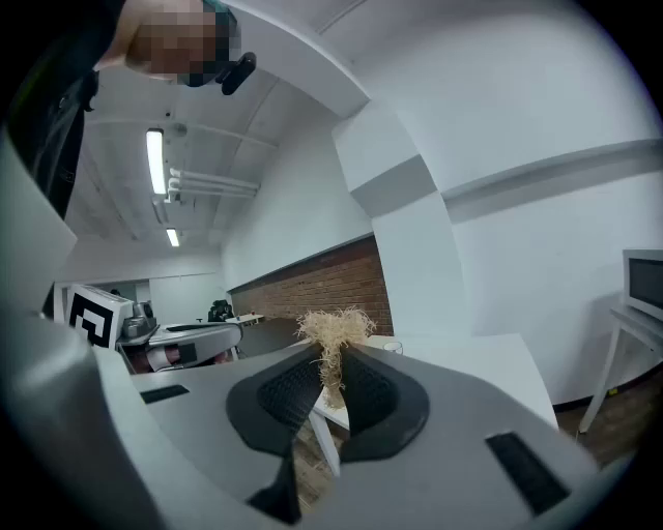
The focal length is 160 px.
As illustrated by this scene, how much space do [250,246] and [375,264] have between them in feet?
6.726

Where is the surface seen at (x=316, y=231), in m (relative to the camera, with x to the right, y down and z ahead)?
(-0.150, -0.284, 1.244)

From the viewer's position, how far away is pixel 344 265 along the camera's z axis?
1256 millimetres

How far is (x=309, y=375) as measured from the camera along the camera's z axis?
8.6cm

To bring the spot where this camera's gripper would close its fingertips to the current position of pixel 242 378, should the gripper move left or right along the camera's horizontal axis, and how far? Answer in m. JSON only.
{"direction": "left", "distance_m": 0.032}

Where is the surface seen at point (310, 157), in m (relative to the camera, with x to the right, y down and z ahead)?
(-0.223, -0.980, 1.232)

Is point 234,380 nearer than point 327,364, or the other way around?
point 234,380

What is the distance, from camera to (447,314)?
2.034 feet

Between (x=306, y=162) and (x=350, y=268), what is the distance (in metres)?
1.062

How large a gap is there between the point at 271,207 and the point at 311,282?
1023 mm

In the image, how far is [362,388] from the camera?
2.95 inches

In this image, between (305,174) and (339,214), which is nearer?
(339,214)

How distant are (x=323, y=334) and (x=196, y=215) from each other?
3.953 m

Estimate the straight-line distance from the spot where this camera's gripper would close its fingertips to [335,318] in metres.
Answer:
0.017

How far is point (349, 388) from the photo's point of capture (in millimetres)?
88

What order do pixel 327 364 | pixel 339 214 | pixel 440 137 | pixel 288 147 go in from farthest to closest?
pixel 288 147 → pixel 339 214 → pixel 440 137 → pixel 327 364

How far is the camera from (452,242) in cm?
59.0

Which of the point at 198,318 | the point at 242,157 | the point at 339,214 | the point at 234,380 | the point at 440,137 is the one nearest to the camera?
the point at 234,380

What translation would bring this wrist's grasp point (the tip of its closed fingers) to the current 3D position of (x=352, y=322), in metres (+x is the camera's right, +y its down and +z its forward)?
(0.020, -0.013, 0.000)

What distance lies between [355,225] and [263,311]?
87.50 inches

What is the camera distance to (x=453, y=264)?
594 millimetres

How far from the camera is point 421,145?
598 millimetres

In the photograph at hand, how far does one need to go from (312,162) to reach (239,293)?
3312 mm

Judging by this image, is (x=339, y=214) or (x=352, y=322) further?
(x=339, y=214)

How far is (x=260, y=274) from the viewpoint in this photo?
2.069 meters

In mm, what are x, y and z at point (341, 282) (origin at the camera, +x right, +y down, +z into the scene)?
(54, 133, 1296)

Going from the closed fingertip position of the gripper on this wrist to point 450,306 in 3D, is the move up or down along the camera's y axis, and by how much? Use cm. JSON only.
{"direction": "down", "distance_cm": 13.5}
